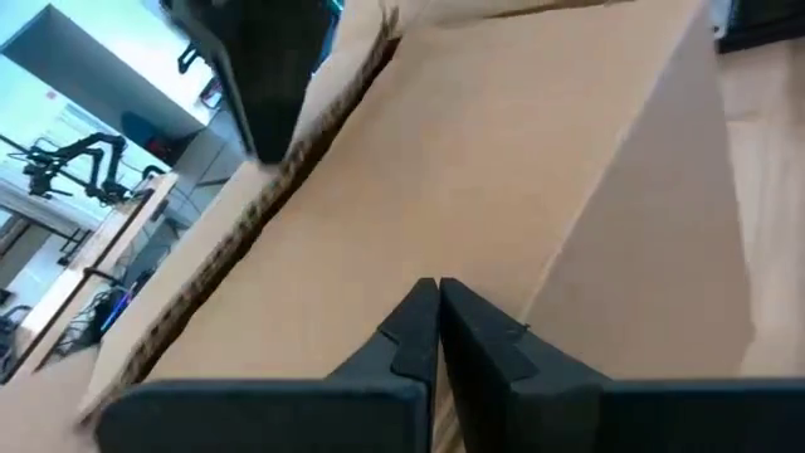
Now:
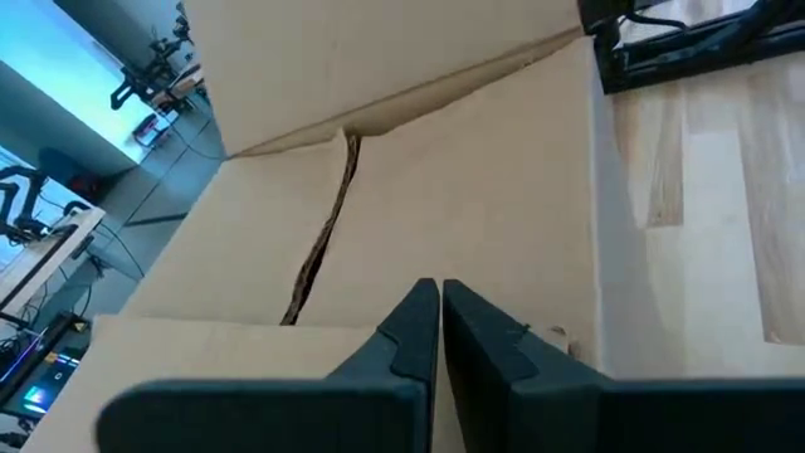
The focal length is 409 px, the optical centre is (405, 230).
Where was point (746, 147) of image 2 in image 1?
out of view
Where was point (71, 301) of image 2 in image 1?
[153, 260]
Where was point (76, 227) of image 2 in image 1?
[153, 191]
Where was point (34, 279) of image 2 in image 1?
[121, 241]
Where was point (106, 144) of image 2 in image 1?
[176, 107]
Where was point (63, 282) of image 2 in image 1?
[146, 242]
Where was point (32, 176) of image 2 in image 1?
[113, 143]
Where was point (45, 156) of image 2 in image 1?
[126, 120]
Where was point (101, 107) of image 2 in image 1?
[170, 71]
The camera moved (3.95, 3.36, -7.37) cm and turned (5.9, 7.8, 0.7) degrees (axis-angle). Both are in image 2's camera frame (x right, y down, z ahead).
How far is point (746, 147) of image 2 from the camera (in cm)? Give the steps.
In image 1: out of view, so can't triangulate
Depth by eye ≈ 38.1 cm
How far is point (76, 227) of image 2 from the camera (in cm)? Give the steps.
In image 1: (153, 191)
Lens distortion: small
Corrected for the turn = (153, 191) rotated by (-5.9, -7.8, -0.7) degrees = (70, 235)
Parallax in y = 235 - 227 = 8 px, too small to triangulate
Depth by eye ≈ 172.5 cm
